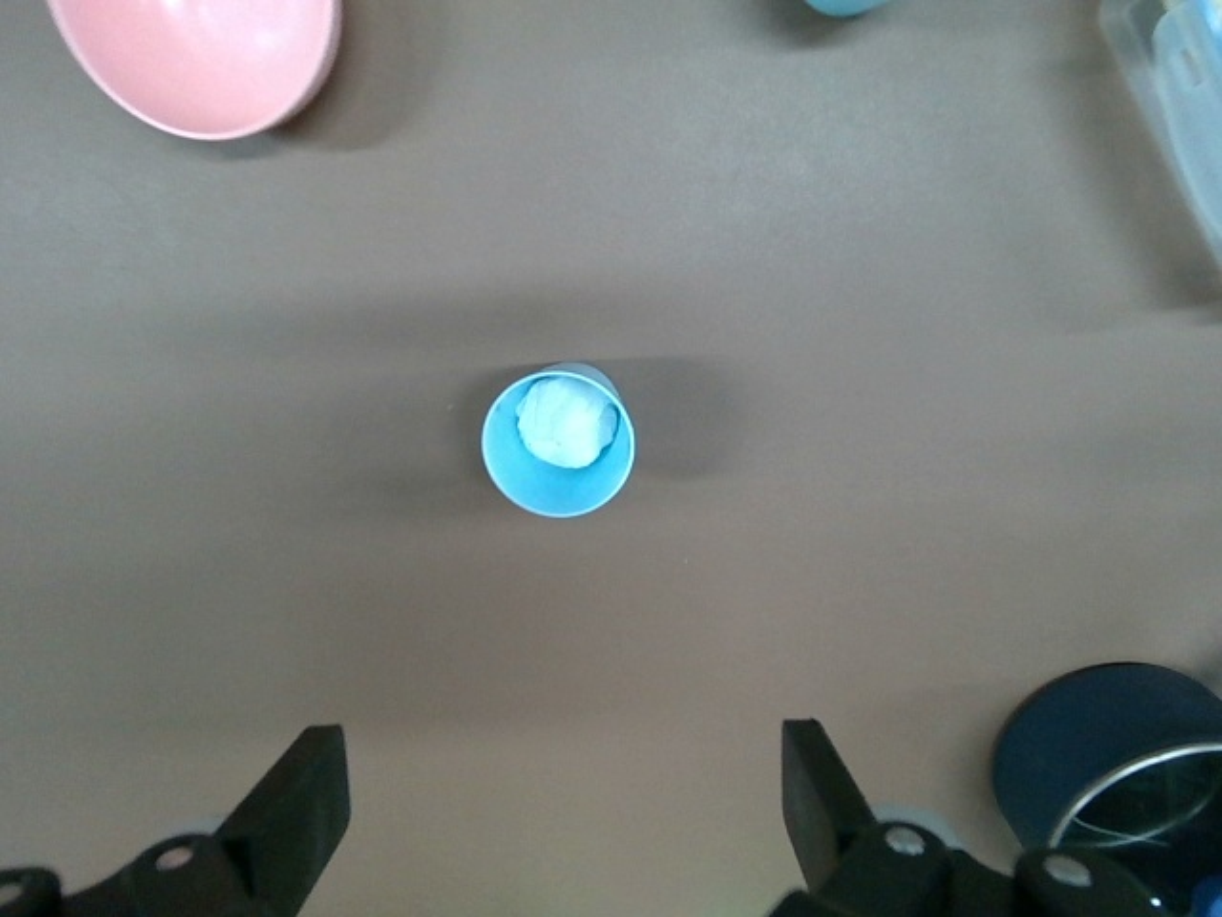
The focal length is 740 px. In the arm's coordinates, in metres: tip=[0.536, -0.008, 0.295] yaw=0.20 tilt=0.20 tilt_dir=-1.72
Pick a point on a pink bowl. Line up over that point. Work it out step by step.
Pink bowl: at (201, 67)
Where the gripper would land: (622, 434)
Error right in the picture ~ -0.220 m
Error up in the picture ~ 0.190 m
Picture right, in the arm's axes = (cos(yaw), sin(yaw)) = (cos(0.20), sin(0.20)) = (0.980, 0.199)
Picture up, in the arm's axes = (-sin(yaw), cos(yaw)) = (-0.199, 0.980)
Move = error right * picture right + error up * picture up = -0.220 * (0.980, 0.199) + 0.190 * (-0.199, 0.980) = (-0.253, 0.142) m
Goal = tip + move = (0.536, -0.008) + (-0.253, 0.142) = (0.283, 0.134) m
Length of the move = sqrt((-0.253)**2 + 0.142**2) = 0.290 m
Lined up to begin with (within 0.02 m)? 0.290 >= 0.02, so no
